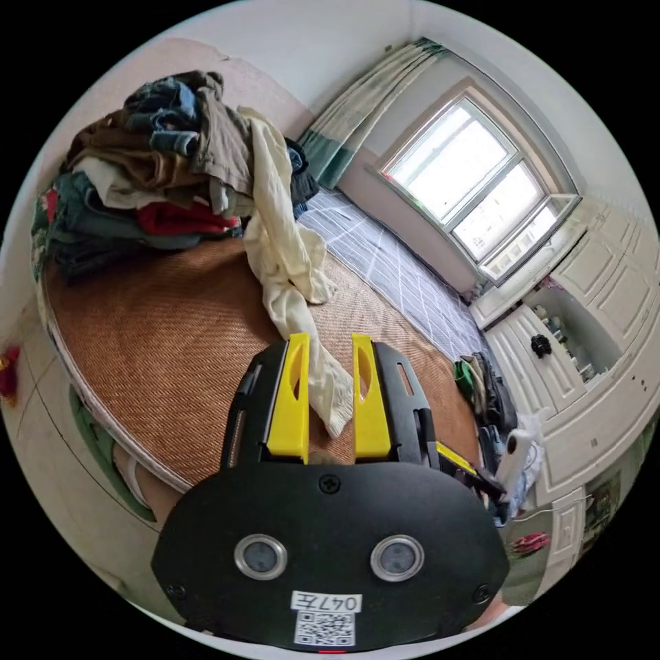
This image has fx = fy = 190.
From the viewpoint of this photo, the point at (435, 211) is 381.5cm away.
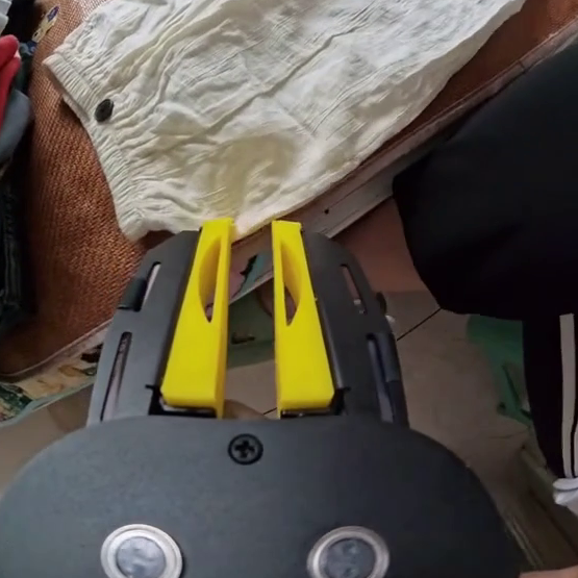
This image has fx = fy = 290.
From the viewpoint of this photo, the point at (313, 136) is 39.9cm away.
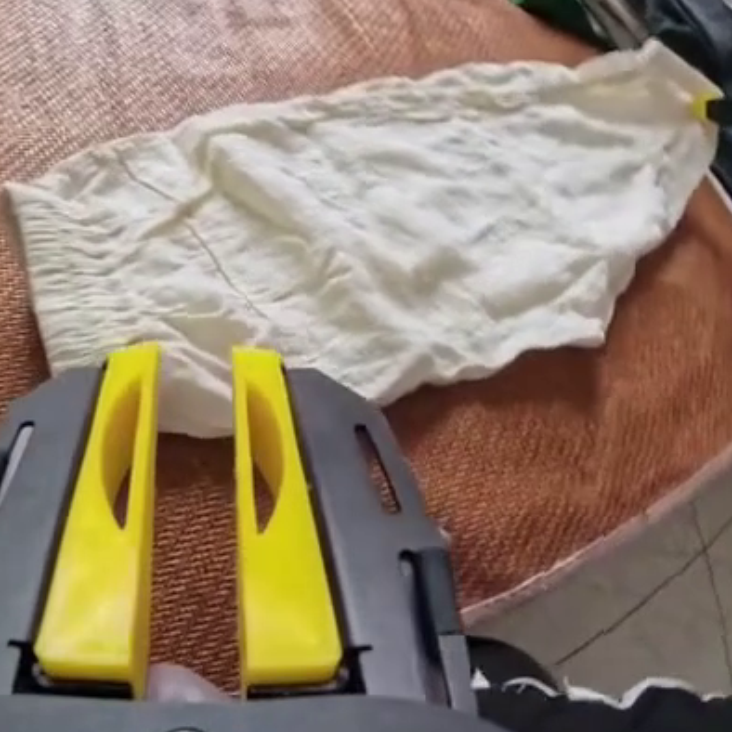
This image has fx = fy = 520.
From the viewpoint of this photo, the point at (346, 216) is 67.8cm away.
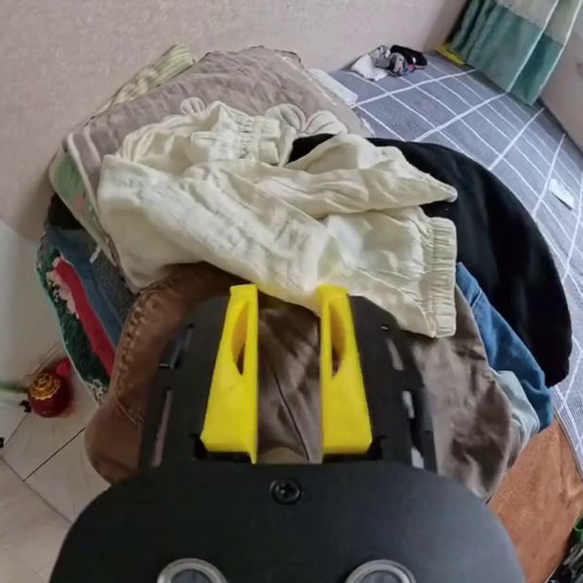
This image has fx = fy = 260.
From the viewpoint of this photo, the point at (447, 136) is 97.6cm away.
